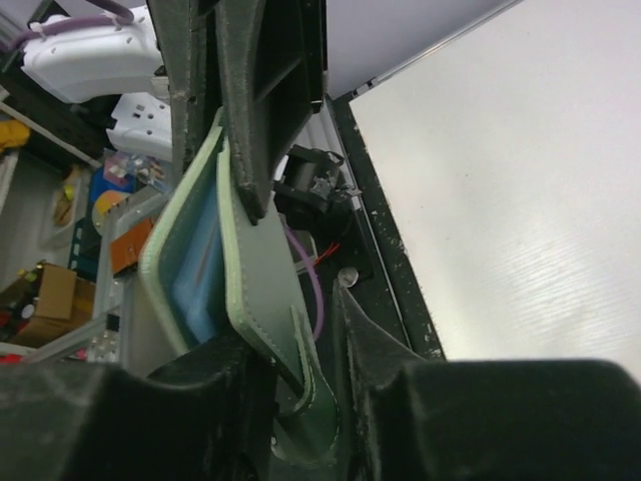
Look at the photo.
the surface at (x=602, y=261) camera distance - 396 mm
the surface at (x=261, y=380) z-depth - 93 mm
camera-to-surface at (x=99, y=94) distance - 363 mm
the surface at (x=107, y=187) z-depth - 2181 mm
